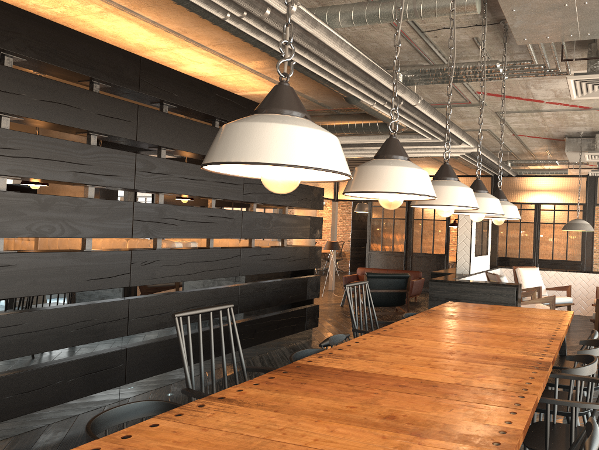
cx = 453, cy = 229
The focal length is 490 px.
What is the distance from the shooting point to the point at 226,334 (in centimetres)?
486

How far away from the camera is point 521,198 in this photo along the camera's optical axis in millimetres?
10278

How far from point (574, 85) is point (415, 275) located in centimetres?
668

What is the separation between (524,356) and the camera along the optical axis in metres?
2.58

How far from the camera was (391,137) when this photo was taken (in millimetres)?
1865

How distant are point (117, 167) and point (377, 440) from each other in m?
3.44

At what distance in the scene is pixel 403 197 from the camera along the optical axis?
1869 millimetres

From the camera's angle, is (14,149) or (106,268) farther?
(106,268)

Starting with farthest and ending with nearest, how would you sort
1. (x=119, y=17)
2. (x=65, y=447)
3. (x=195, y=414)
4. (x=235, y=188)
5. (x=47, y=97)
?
(x=235, y=188), (x=119, y=17), (x=47, y=97), (x=65, y=447), (x=195, y=414)

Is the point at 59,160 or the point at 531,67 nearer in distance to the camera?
the point at 59,160

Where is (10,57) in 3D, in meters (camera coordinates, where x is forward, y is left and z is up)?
(3.12, 2.85, 1.11)

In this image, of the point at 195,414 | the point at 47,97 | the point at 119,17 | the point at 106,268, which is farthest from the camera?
the point at 119,17

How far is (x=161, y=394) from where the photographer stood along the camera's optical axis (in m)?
4.05

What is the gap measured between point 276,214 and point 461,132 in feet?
8.15

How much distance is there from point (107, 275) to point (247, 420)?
9.42 ft

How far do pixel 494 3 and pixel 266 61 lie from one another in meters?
2.62

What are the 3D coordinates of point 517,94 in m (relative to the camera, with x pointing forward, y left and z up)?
(5.75, -0.75, 1.60)

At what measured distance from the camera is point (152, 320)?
160 inches

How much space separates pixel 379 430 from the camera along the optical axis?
5.06 feet

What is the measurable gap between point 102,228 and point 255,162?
3.37 m

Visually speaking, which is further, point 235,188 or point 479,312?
point 235,188

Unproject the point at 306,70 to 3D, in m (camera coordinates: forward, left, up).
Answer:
(4.24, 1.29, 1.39)

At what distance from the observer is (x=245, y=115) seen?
5.02 m
